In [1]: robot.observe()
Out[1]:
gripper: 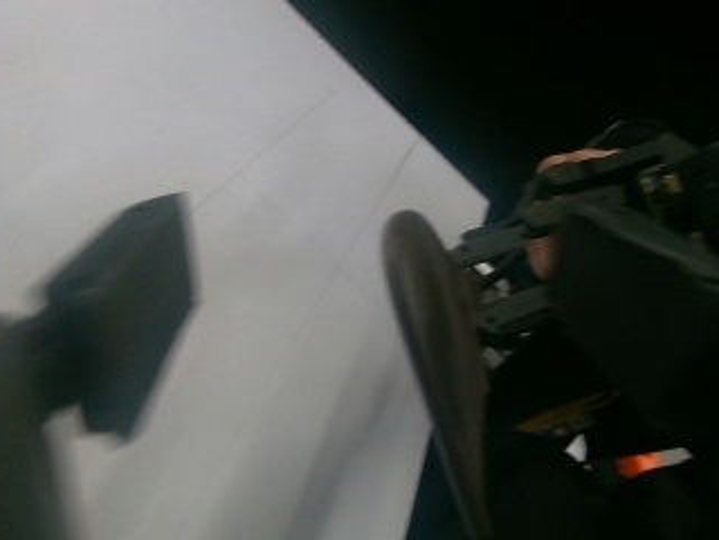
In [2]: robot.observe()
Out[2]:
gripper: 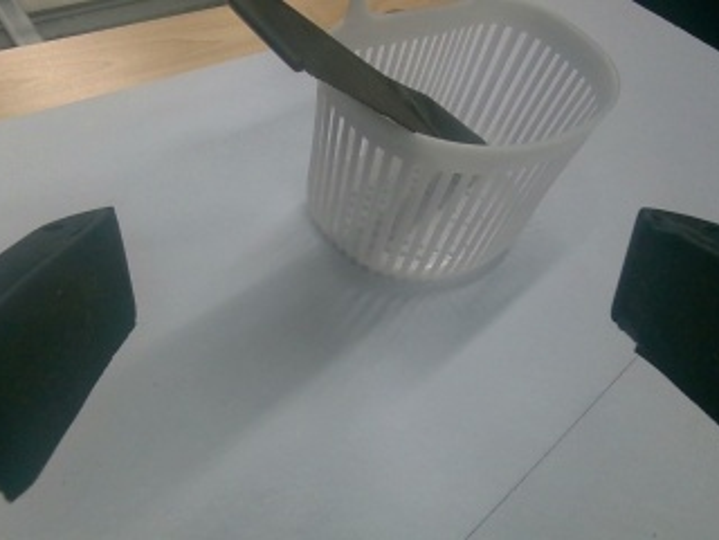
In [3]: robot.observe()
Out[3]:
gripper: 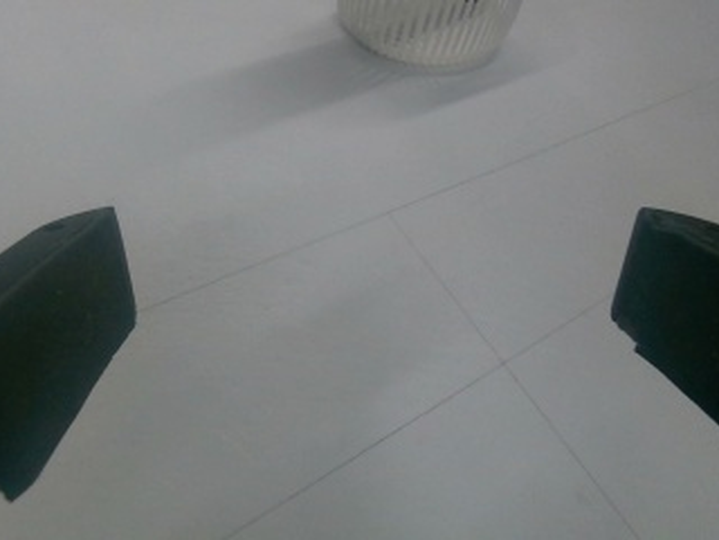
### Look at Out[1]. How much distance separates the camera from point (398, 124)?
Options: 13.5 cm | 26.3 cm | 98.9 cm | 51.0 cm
51.0 cm

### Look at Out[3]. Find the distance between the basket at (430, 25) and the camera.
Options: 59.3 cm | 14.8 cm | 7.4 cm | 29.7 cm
29.7 cm

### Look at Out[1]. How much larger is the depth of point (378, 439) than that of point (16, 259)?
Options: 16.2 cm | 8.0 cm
8.0 cm

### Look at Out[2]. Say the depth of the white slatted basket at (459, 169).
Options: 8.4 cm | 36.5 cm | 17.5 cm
17.5 cm

